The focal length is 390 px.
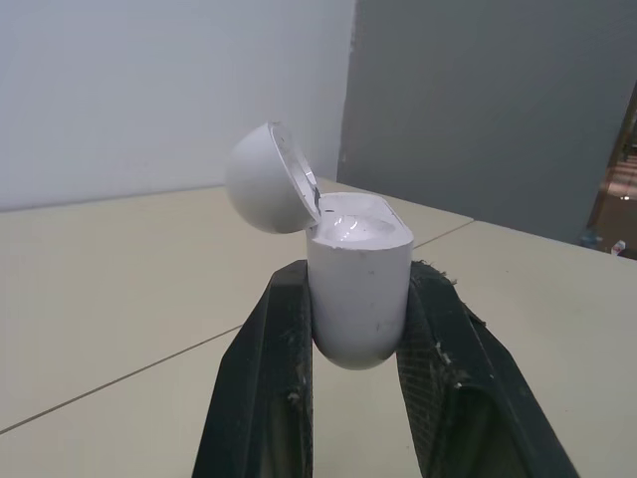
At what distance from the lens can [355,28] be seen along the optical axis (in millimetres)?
855

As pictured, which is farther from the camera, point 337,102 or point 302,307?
point 337,102

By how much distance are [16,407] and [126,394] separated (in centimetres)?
5.4

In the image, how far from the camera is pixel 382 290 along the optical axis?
0.072 metres

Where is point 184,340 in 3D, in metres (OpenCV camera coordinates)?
(-0.097, 0.071, 0.277)

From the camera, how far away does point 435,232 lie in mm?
557

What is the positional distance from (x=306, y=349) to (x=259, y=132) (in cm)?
3.9

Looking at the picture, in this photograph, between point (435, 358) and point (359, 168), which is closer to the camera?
point (435, 358)

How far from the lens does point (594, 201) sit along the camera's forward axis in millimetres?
741

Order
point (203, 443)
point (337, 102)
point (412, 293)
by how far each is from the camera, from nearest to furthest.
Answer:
point (203, 443) → point (412, 293) → point (337, 102)

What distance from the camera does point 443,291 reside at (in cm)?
7.6

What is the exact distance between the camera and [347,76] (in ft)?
2.931

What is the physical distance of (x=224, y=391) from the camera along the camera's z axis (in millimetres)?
60

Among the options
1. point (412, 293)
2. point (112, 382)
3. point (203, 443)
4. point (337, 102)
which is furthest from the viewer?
point (337, 102)

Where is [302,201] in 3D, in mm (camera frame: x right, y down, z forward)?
(-3, -7, 70)

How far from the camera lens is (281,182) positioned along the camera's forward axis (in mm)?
69

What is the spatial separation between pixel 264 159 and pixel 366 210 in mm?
22

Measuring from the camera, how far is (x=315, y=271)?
7.5 cm

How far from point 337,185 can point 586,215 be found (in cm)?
48.2

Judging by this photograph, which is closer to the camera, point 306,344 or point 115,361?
point 306,344

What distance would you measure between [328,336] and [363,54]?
2.933ft

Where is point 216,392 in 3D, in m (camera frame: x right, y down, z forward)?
(-0.016, 0.024, 0.060)

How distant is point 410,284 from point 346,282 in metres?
0.016
